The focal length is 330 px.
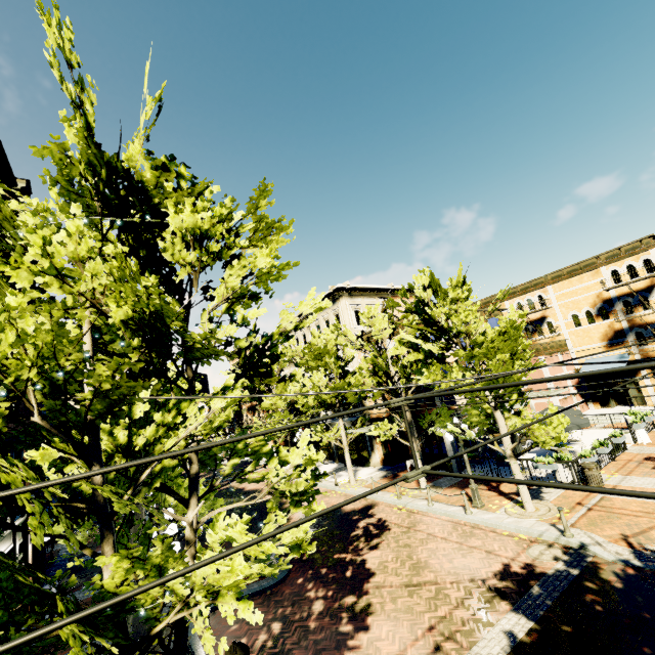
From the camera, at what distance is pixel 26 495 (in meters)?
2.95

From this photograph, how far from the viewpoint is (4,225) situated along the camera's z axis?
16.0 ft

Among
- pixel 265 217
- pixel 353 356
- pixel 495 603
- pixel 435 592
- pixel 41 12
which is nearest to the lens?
pixel 41 12

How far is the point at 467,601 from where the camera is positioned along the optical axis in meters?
8.52

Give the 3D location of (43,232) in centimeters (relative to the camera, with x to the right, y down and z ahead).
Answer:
(-346, -115, 399)

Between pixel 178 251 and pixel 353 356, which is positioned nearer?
pixel 178 251

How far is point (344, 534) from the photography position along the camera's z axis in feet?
46.1

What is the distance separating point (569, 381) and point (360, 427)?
59.5 ft

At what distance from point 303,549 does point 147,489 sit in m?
2.81

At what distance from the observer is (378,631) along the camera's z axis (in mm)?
8070

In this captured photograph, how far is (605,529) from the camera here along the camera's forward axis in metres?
10.4

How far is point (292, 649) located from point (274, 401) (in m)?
19.7

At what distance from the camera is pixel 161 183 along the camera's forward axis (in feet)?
16.9

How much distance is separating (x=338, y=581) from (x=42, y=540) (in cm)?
1056

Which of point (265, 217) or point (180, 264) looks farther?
point (265, 217)

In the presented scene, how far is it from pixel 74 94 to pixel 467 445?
73.9 feet

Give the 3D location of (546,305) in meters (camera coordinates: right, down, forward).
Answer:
(19.93, -2.01, 29.88)

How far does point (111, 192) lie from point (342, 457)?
88.7ft

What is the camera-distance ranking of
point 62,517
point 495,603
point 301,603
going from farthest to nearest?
point 301,603
point 495,603
point 62,517

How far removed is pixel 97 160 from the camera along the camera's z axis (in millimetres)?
4688

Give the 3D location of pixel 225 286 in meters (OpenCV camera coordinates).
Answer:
(-1.54, -0.63, 4.95)

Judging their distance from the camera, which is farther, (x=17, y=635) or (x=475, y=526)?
(x=475, y=526)

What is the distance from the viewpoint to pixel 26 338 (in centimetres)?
383
